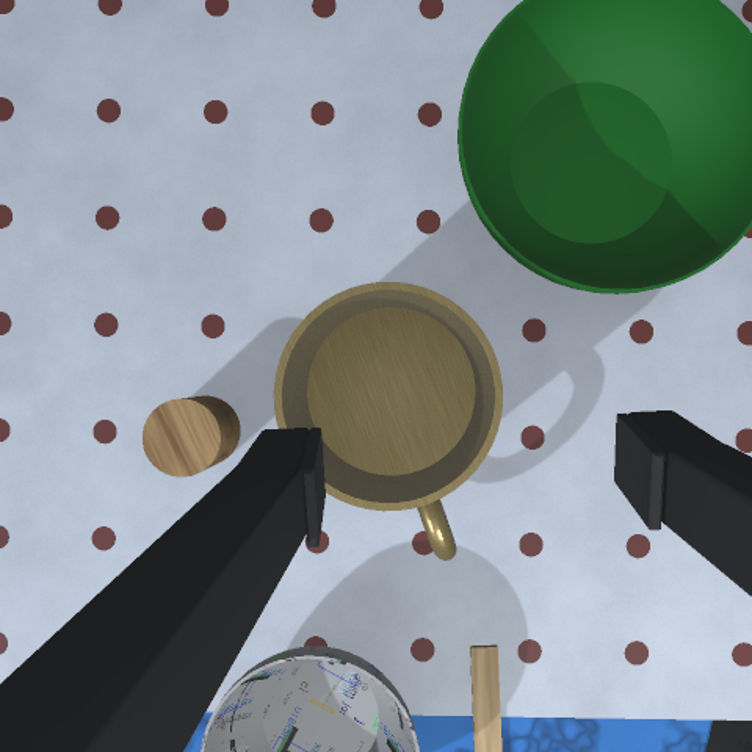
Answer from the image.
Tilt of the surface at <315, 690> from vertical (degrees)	90°
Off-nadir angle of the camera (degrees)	2°
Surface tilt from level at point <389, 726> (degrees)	57°
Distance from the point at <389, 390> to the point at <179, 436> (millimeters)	105 mm
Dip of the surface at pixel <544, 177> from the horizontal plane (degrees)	0°
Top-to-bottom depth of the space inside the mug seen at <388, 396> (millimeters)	86 mm
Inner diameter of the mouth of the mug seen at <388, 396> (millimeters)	85 mm
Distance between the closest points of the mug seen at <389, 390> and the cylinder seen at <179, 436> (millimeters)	33 mm
